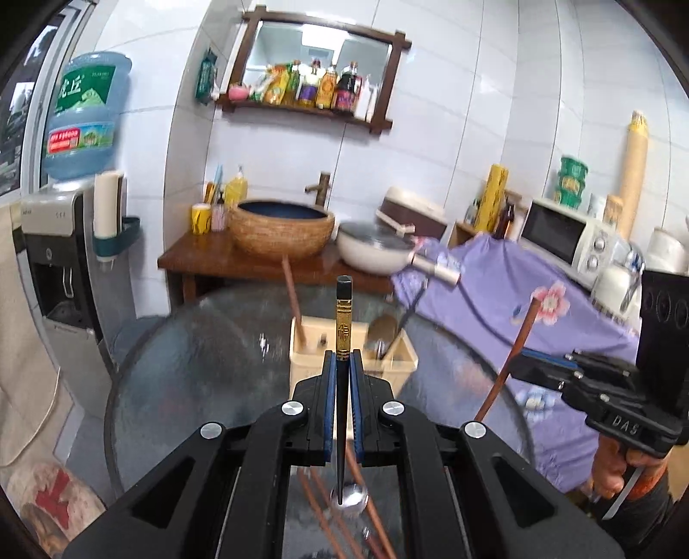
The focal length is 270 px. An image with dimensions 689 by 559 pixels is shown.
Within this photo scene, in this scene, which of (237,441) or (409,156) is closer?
(237,441)

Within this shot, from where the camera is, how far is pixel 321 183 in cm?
103.7

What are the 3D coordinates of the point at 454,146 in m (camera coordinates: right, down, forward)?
(0.561, -0.729, 1.121)

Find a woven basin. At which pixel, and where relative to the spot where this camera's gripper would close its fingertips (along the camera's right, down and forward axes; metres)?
[282,230], offset (-0.183, -0.209, 0.631)

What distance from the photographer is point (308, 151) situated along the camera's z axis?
3.410 ft

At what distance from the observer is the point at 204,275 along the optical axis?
2.622 ft

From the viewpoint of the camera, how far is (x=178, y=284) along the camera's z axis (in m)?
0.862

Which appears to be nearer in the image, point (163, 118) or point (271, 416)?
point (271, 416)

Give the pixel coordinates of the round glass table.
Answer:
(194, 366)

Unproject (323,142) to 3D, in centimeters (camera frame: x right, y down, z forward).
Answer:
(-9.0, -64.5, 103.2)

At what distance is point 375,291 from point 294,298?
58.3cm

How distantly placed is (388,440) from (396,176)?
4.128ft

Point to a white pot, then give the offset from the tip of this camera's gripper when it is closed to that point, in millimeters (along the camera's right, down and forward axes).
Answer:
(375, 250), offset (99, -158, 695)

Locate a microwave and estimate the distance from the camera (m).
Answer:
(564,234), 0.749 m

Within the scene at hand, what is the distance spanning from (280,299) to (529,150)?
1.368 m

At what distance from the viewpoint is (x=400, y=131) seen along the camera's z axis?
1.056m

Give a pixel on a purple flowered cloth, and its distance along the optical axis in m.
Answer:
(517,284), 0.858 m

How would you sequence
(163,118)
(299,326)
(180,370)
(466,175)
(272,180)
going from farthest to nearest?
(466,175) → (272,180) → (163,118) → (180,370) → (299,326)

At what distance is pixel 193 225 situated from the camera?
0.928m

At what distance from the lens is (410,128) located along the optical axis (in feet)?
3.456

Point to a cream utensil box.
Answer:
(381, 370)

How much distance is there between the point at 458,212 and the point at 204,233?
1254 mm

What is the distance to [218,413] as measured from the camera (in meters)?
0.323
